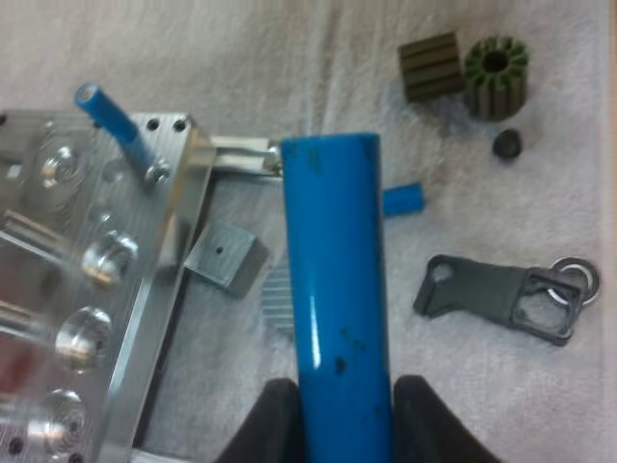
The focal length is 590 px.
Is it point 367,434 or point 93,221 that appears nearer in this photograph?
point 367,434

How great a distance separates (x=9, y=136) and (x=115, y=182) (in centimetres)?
11.6

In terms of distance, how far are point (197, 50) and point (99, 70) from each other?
9.7 centimetres

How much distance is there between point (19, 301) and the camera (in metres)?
0.398

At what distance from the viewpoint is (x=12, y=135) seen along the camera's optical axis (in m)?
0.457

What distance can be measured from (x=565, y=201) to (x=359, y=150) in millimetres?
327

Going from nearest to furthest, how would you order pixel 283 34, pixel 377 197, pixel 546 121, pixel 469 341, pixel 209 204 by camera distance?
pixel 377 197, pixel 469 341, pixel 546 121, pixel 209 204, pixel 283 34

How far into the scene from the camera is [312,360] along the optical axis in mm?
90

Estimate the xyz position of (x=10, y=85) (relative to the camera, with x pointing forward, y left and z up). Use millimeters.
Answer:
(564, 296, 149)

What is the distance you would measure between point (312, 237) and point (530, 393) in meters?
0.297

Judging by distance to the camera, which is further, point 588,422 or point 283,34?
point 283,34

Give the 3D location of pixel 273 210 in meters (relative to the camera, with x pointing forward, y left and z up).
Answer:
(0.434, 0.035, 0.023)

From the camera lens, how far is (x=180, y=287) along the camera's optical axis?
1.417ft

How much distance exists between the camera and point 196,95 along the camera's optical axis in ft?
1.617

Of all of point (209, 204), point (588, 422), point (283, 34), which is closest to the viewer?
point (588, 422)

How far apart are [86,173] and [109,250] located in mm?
67

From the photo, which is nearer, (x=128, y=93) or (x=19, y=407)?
(x=19, y=407)

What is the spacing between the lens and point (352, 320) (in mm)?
88

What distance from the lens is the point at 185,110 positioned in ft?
1.609

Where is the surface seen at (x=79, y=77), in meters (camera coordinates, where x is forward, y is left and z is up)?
(0.539, 0.220, 0.150)

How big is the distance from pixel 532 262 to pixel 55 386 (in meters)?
0.307

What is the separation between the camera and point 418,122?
424 millimetres

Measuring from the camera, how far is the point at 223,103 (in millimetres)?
482
